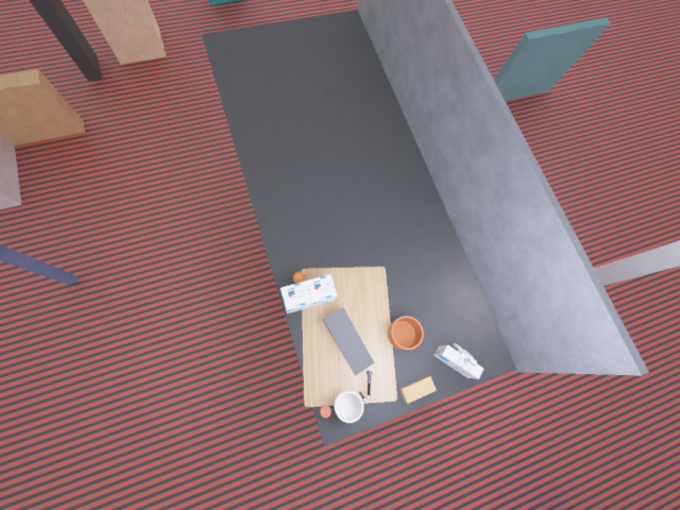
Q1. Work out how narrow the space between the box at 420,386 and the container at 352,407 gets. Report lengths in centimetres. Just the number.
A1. 13

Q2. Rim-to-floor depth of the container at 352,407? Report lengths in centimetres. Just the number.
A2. 6

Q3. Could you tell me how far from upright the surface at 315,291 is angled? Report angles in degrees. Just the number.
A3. 90

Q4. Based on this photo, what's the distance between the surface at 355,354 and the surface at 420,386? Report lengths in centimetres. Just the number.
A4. 22

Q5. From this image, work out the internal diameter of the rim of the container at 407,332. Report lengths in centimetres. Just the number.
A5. 9

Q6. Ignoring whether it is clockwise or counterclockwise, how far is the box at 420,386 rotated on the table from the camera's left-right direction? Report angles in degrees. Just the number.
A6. 21

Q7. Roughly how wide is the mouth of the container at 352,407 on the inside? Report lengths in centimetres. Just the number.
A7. 8

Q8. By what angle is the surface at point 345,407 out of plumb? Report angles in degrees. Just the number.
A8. 90

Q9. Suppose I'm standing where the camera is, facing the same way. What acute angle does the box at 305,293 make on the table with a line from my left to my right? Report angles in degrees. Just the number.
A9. 17

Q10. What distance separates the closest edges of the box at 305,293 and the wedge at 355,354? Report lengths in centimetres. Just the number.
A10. 4

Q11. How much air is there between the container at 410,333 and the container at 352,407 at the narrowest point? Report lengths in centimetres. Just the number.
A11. 19

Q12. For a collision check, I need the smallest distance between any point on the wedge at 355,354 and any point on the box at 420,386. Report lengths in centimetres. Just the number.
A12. 11

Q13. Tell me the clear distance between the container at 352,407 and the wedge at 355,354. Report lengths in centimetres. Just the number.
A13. 5

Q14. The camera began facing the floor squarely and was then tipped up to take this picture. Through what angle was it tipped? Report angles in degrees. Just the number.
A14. 18

